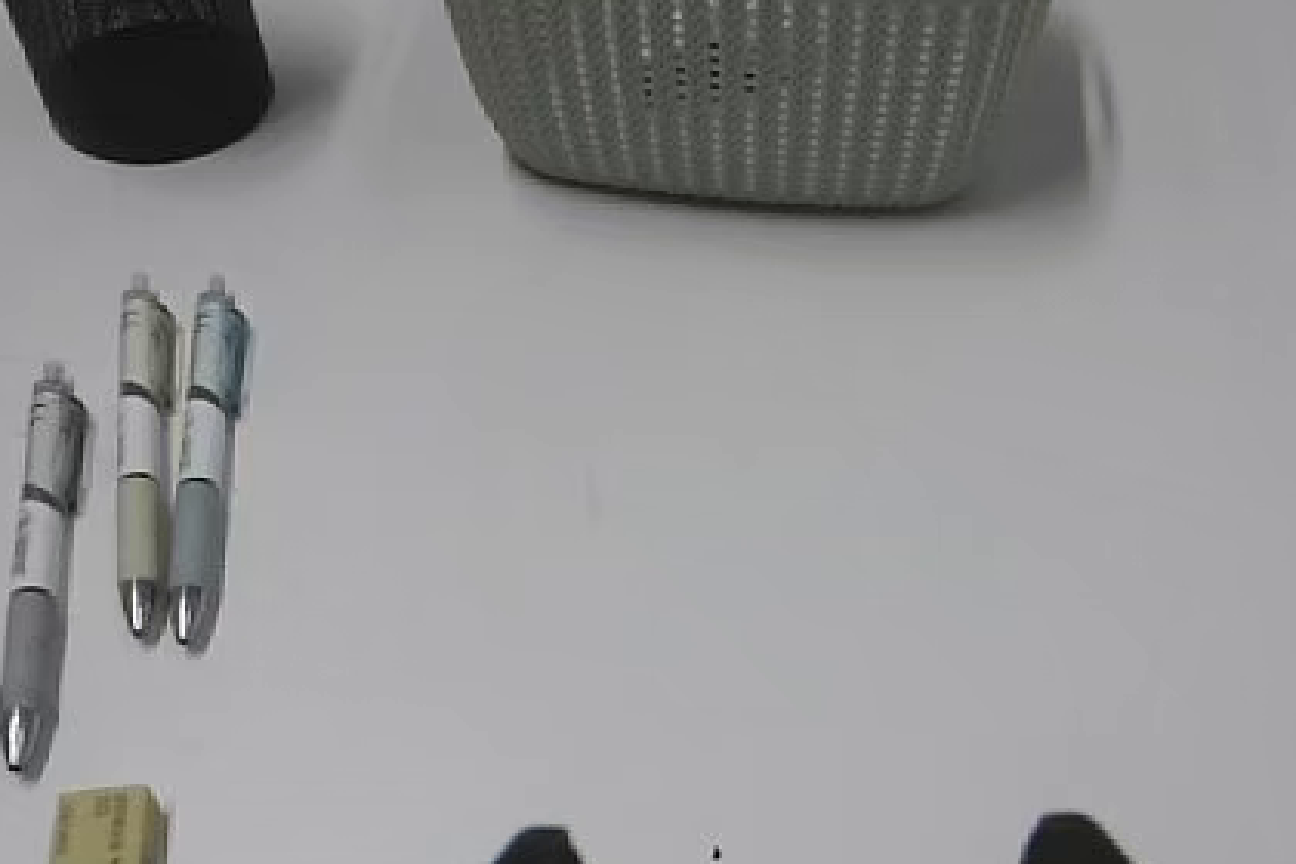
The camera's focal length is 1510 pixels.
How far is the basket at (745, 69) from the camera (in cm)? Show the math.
Actual span ≈ 17.1 cm
Opposite edges: (470, 78), (1013, 78)
Span in the image = 1013 - 470 = 543 px
Distance from the camera = focal length × actual span / span in the image = 1510 × 17.1 / 543 = 47.6 cm
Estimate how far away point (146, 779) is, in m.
0.368
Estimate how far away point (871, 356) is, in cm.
46.9
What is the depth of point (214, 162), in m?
0.508
